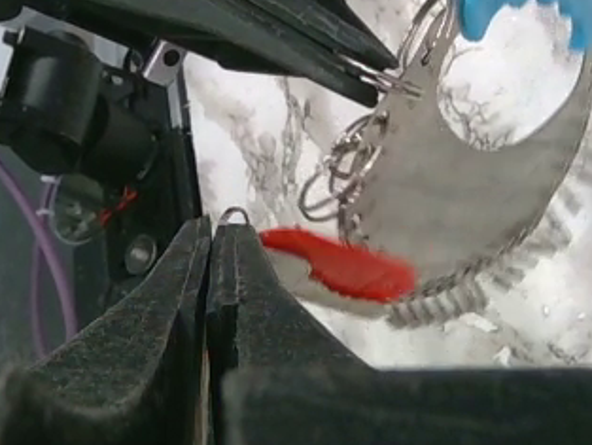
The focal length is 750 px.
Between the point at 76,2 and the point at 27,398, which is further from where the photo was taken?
the point at 76,2

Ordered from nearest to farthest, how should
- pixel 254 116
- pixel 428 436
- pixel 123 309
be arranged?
1. pixel 428 436
2. pixel 123 309
3. pixel 254 116

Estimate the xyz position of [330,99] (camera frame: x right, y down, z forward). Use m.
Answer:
(0.023, -0.086, 0.516)

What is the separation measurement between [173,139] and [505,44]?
26.4cm

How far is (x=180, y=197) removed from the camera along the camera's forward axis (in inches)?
21.95

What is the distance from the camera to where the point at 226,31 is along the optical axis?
17.7cm

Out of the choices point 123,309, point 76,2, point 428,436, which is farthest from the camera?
point 76,2

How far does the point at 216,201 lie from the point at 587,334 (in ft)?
0.878

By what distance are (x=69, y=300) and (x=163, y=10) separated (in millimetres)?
456

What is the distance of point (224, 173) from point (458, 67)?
0.186 m

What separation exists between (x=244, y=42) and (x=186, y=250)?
7.3cm

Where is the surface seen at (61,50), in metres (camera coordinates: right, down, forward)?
(-0.159, -0.116, 0.487)

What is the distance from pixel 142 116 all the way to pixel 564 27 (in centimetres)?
32.1

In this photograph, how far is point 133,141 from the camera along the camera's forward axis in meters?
0.560

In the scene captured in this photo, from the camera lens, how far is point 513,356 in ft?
1.311

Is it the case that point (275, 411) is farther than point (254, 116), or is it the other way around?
point (254, 116)

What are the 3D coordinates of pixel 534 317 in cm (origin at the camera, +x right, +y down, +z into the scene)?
(12.3, 4.8, 40.0)

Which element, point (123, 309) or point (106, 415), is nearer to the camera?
point (106, 415)

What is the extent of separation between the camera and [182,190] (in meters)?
0.560

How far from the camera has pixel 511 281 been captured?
0.411m

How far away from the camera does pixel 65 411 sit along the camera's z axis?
0.131ft

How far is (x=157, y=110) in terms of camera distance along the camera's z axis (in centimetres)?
60.1

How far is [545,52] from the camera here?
1.435 feet
